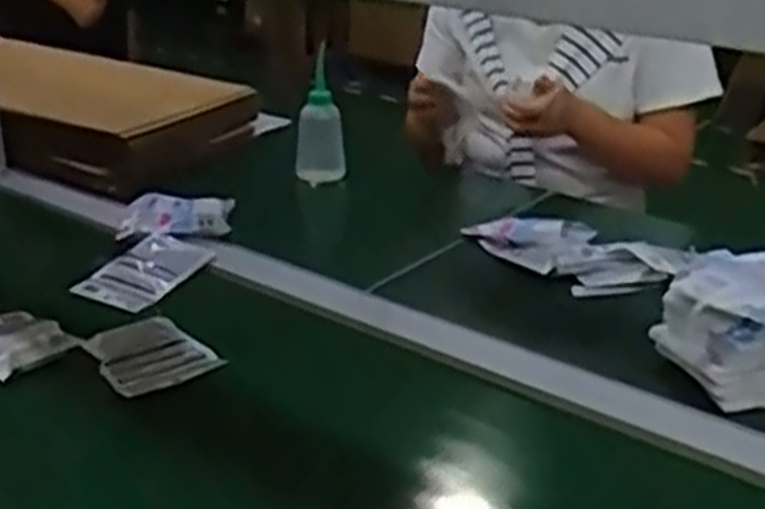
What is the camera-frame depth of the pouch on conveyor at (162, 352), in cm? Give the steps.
Opposite edges: (81, 344), (227, 362)
Physical span across the view: about 13.7 cm
Span in pixels = sqrt((227 - 81)^2 + (362 - 344)^2) = 147 px
Focal length: about 1030 px
Depth = focal length * physical span / span in pixels = 1030 * 13.7 / 147 = 96.0 cm
